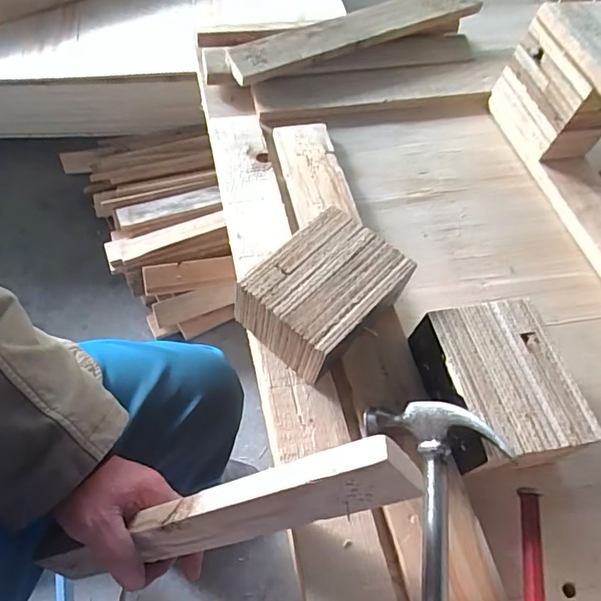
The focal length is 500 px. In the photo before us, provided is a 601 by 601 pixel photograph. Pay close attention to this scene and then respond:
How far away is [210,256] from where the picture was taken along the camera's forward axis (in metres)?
1.124

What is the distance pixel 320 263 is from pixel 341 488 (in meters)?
0.175

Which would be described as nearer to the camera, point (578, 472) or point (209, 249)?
point (578, 472)

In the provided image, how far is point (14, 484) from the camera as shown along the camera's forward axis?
0.344 metres

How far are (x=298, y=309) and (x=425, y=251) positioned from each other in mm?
208

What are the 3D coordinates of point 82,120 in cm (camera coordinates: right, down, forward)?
(-58.2, -48.3, 127.1)

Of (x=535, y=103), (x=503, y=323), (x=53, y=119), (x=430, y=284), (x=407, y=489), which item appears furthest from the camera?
(x=53, y=119)

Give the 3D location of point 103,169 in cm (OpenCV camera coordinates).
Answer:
(-53.7, -35.7, 129.9)

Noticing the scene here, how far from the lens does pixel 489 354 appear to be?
1.335ft

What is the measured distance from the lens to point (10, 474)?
1.119 ft

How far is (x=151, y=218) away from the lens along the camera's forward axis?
1.144 metres

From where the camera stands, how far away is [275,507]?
0.330 m

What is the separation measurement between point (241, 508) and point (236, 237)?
10.10 inches

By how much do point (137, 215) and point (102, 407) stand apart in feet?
2.703

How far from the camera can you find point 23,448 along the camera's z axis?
34.2cm

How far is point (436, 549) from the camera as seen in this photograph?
0.336 metres

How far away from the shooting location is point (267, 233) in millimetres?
492

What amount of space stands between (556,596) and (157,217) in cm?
100.8

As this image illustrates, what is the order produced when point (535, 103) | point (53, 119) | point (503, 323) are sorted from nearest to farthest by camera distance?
point (503, 323) → point (535, 103) → point (53, 119)

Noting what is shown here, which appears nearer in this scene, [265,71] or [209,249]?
[265,71]

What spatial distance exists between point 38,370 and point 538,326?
397 millimetres

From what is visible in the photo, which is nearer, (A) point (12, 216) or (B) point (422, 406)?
(B) point (422, 406)

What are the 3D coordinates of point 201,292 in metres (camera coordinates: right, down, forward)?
(-0.225, -0.018, 1.099)
